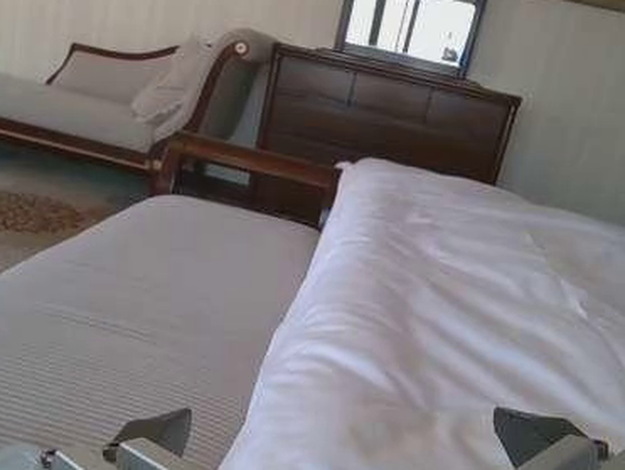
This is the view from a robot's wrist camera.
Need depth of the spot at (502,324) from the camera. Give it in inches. Around 27.5in.
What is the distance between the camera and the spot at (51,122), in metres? 3.072m from the camera.
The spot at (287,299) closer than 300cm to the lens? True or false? True
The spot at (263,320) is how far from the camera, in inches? Maybe 40.0in.
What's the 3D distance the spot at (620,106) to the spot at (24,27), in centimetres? Roughly 323.6cm.
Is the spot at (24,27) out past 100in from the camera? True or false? True
